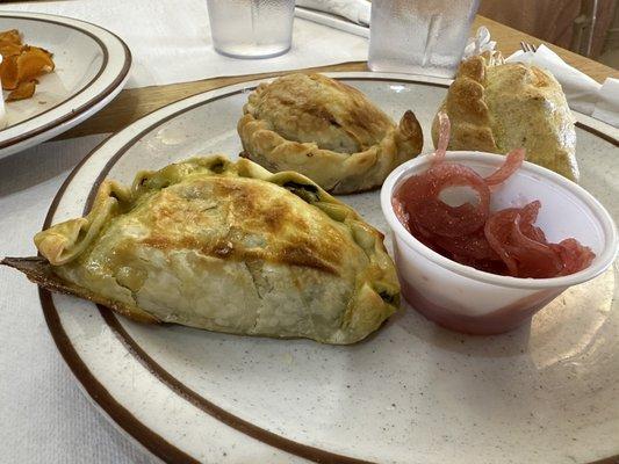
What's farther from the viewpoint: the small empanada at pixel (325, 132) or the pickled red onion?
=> the small empanada
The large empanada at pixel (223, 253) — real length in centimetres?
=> 12.3 cm
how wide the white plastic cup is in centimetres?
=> 6.9 cm
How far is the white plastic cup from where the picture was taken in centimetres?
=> 27.1 cm
